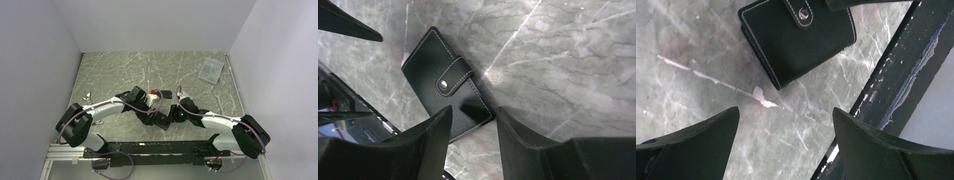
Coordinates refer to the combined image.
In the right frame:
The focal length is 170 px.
The frame rail at (900, 74) has a depth from the camera of 253mm.
The distance from the camera to the spot at pixel (812, 28) comes out to 160mm.
The spot at pixel (661, 52) sits 134mm from the camera.
The photo places the spot at pixel (932, 25) at a depth of 250mm.
Between the spot at pixel (810, 36) and the spot at pixel (812, 91), the one lying at greater depth is the spot at pixel (812, 91).
The distance from the camera to the spot at pixel (756, 147) is 193mm.
